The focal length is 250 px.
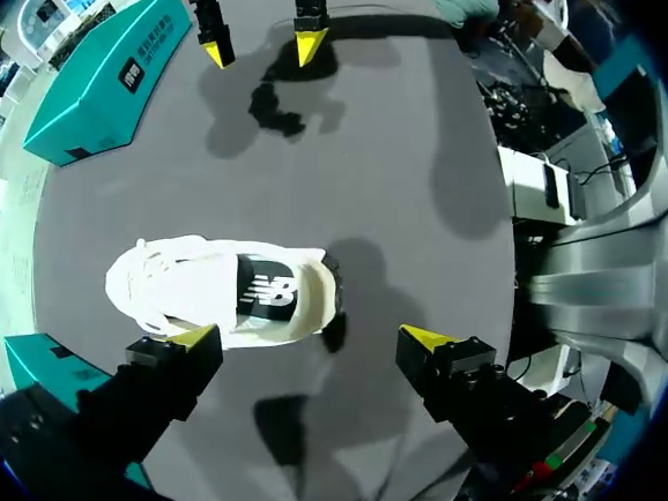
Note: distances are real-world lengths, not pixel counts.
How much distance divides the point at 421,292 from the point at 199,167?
12.93 inches

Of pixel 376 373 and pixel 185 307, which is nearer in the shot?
pixel 185 307

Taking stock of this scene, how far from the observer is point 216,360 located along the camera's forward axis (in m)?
0.10

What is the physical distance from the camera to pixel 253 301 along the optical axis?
231 mm

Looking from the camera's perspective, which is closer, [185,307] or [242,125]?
[185,307]

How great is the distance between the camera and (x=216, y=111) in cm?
29.1

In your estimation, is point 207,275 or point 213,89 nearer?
point 207,275

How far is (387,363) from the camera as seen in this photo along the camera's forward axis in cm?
26.9

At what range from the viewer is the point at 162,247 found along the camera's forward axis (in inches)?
8.36

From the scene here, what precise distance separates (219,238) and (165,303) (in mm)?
109

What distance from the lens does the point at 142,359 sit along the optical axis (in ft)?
0.18

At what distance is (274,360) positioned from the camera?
10.30 inches

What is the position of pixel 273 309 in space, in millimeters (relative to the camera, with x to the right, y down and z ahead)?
(-58, 58, 227)

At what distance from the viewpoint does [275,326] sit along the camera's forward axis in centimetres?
20.7

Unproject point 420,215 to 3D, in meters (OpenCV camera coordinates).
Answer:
(0.107, -0.043, 0.290)

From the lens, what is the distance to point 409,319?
0.904 feet

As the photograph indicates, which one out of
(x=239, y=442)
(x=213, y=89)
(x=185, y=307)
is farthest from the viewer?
(x=213, y=89)

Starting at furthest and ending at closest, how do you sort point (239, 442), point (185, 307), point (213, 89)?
point (213, 89), point (239, 442), point (185, 307)

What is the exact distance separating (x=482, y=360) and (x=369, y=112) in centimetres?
32.9

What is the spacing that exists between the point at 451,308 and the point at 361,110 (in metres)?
0.29

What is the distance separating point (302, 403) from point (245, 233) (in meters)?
0.22

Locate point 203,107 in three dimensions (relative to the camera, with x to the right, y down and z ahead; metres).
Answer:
(-0.198, -0.219, 0.291)

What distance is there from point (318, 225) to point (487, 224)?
0.768 feet
